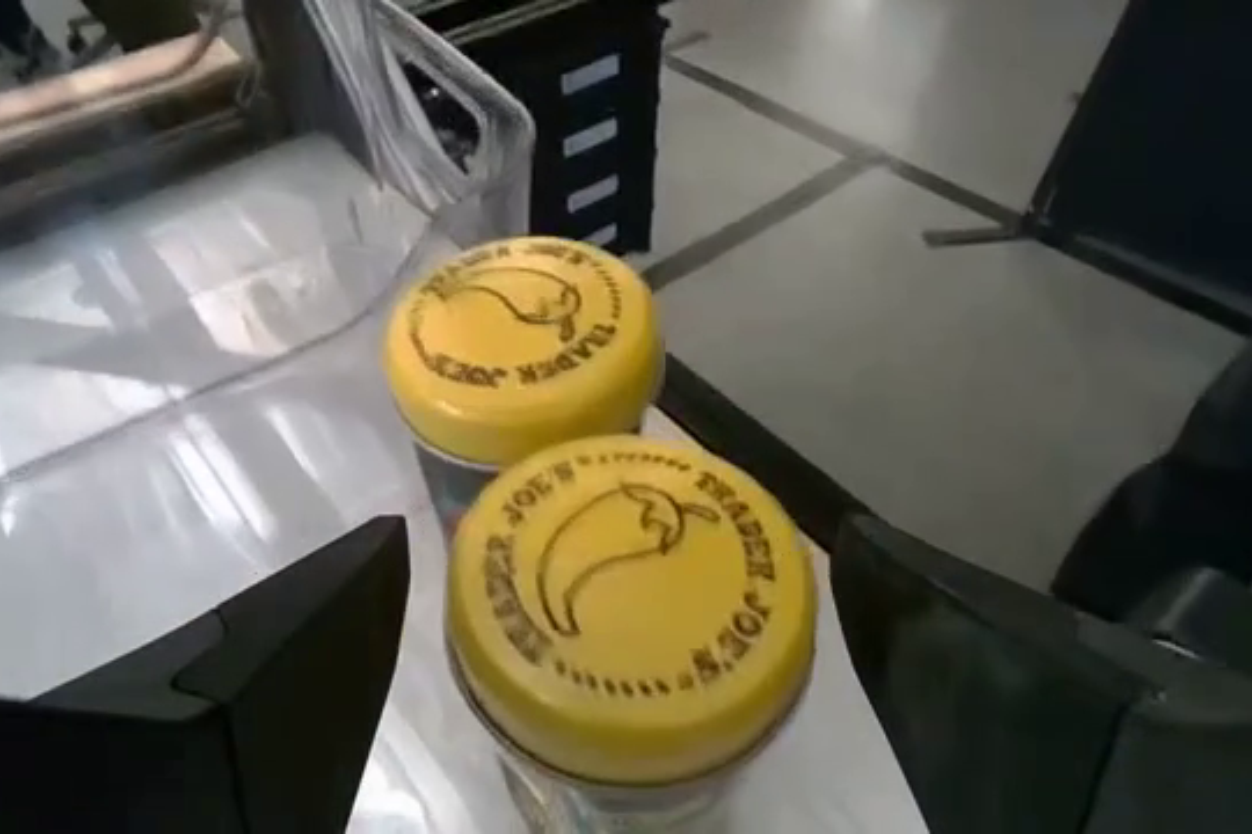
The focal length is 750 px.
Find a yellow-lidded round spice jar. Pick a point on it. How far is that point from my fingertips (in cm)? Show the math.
Where the fingertips would meet: pixel (628, 554), depth ≈ 11.0 cm
Yellow-lidded round spice jar: pixel (525, 355), depth ≈ 13.5 cm
Ahead = object depth - fingertip depth = 13.5 - 11.0 = 2.5 cm
Right of the fingertips ≈ -1.6 cm
Down from the fingertips ≈ -3.1 cm
Straight-line distance = sqrt(ahead^2 + right^2 + down^2) = sqrt(2.5^2 + (-1.6)^2 + (-3.1)^2) = 4.3 cm
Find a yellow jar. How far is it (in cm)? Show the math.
Position in the image: (634, 591)
Edges: (448, 634), (812, 634)
Size in pixels = 812 - 448 = 364 px
Real size ≈ 4.4 cm
Depth = focal length * real size / size in pixels = 750 * 4.4 / 364 = 9.1 cm
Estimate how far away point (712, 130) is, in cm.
197.0
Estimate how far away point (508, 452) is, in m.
0.131
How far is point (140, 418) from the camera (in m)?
0.271
